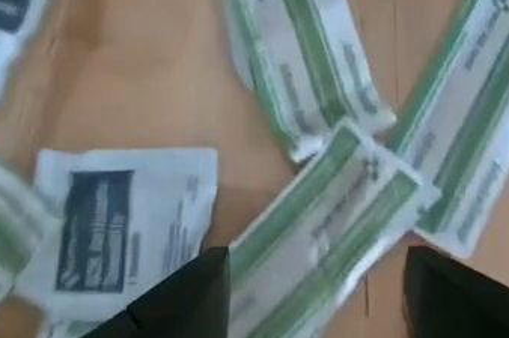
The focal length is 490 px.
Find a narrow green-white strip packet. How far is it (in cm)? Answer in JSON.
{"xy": [345, 211], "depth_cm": 14.2}
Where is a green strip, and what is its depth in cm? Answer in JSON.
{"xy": [491, 99], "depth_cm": 14.7}
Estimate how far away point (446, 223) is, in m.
0.138
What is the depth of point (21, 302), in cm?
14.1
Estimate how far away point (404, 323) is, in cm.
13.5
